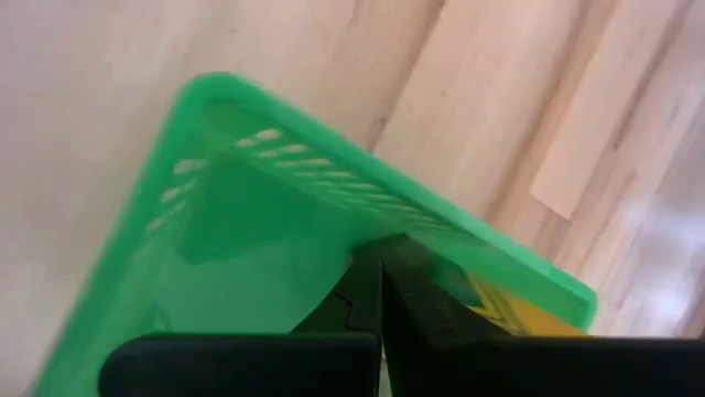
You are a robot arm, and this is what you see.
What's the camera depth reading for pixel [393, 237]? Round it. About 15 centimetres
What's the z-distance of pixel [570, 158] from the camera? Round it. About 20 centimetres
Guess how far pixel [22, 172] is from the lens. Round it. About 10 centimetres
